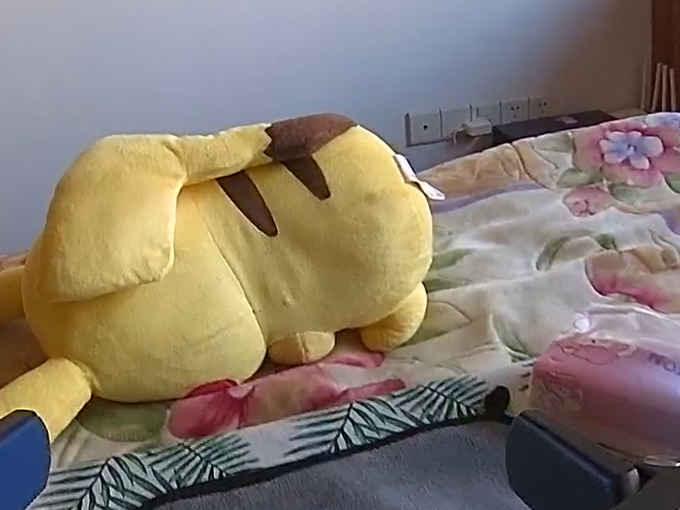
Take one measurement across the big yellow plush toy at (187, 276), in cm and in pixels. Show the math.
Physical size ≈ 21.7 cm
Edge pixels: (151, 135), (215, 380)
Size in the image = √((215 - 151)² + (380 - 135)²) = 253 px
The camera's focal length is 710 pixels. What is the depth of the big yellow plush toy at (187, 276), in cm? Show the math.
Distance from the camera = focal length · physical size / size in the image = 710 · 21.7 / 253 = 60.9 cm
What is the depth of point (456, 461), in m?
0.468
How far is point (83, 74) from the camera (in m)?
1.471
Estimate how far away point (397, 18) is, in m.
1.548
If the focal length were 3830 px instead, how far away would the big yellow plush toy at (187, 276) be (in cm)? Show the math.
Distance from the camera = focal length · physical size / size in the image = 3830 · 21.7 / 253 = 328.5 cm
